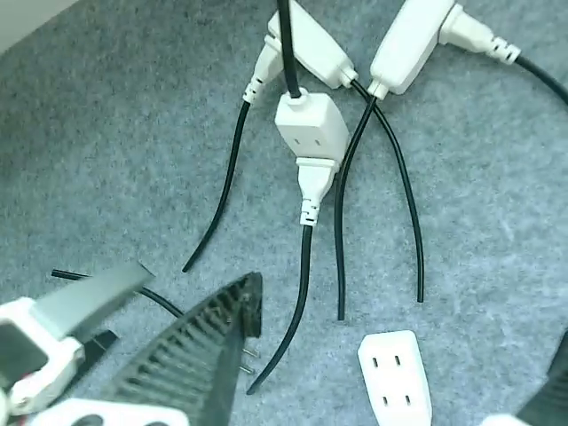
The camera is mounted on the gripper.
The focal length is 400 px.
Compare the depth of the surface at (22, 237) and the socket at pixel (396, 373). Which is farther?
The surface at (22, 237) is more distant.
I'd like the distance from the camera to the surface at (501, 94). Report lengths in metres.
Roughly 0.204 metres.
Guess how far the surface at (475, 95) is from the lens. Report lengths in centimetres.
Around 20.9 centimetres.
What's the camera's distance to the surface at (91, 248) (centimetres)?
Its depth is about 32.9 centimetres.
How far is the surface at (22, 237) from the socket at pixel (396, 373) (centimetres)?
Best guess: 34.4 centimetres.
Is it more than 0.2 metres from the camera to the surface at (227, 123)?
Yes.
